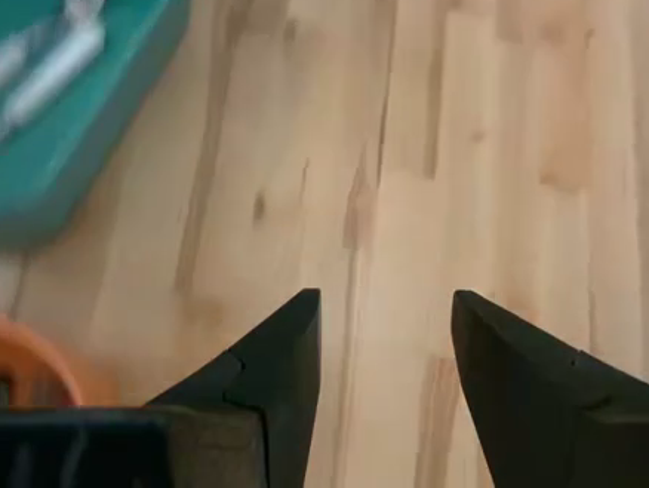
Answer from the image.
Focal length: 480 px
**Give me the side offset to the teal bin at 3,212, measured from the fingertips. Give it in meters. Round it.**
Should be 0.17 m left.

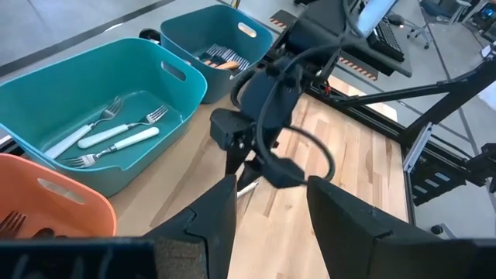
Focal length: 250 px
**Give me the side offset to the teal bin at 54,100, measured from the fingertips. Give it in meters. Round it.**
Should be 0.32 m left.

